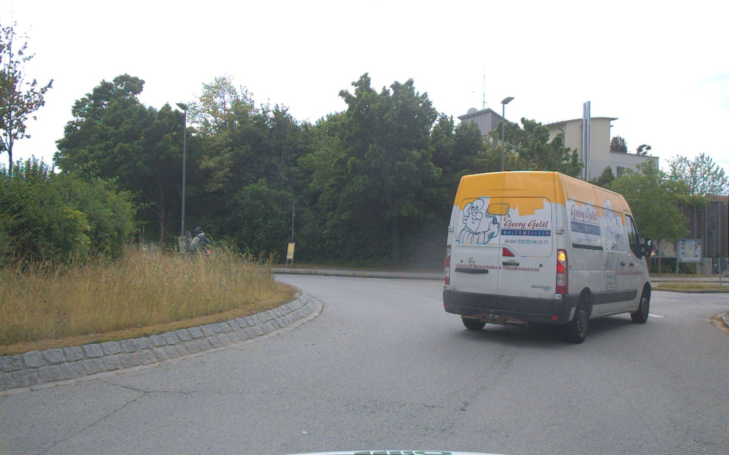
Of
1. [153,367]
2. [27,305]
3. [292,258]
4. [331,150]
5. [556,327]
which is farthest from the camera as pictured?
[331,150]

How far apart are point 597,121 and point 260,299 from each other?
160ft

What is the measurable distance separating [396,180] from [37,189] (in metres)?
19.3

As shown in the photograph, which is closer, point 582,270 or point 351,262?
point 582,270

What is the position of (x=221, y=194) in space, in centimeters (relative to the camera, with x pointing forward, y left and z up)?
(4038, 978, 182)

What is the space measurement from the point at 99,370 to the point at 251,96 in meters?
35.7

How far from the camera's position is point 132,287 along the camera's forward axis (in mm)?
8677

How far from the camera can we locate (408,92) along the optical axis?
1171 inches

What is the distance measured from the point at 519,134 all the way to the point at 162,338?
27.3 metres

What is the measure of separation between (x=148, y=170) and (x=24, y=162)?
2211cm

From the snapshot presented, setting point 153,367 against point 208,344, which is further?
point 208,344

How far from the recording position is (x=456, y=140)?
108 ft

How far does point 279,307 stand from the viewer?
397 inches

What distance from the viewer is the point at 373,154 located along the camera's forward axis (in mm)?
29051

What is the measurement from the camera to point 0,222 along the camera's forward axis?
31.7 feet

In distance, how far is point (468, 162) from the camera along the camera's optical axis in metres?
32.1

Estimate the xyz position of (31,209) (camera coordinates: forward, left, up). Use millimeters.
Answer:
(10430, 5771, 235)

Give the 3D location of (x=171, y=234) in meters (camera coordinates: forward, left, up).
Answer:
(38.57, 12.56, -0.64)

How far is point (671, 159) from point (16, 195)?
199 feet

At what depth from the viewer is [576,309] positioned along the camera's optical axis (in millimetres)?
9186

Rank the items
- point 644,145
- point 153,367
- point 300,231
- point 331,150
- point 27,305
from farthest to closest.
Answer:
point 644,145, point 331,150, point 300,231, point 27,305, point 153,367

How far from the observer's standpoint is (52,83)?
14.0m

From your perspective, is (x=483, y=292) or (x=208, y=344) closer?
(x=208, y=344)
